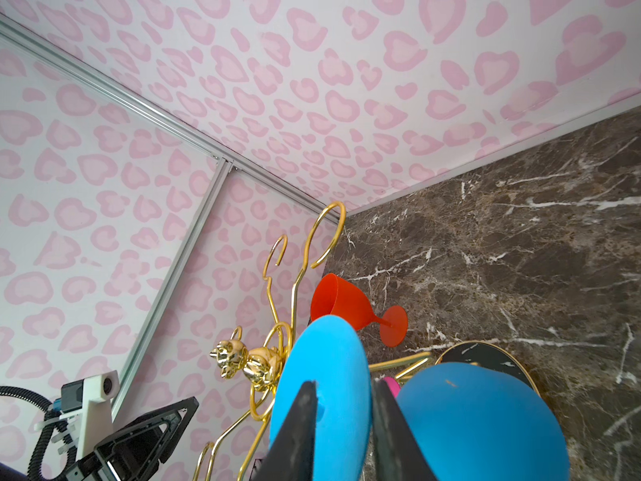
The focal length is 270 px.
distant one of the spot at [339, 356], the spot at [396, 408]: the spot at [339, 356]
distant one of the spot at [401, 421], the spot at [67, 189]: the spot at [67, 189]
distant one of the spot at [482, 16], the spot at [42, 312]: the spot at [42, 312]
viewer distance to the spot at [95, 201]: 70.3 cm
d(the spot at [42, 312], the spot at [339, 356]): 81.6 cm
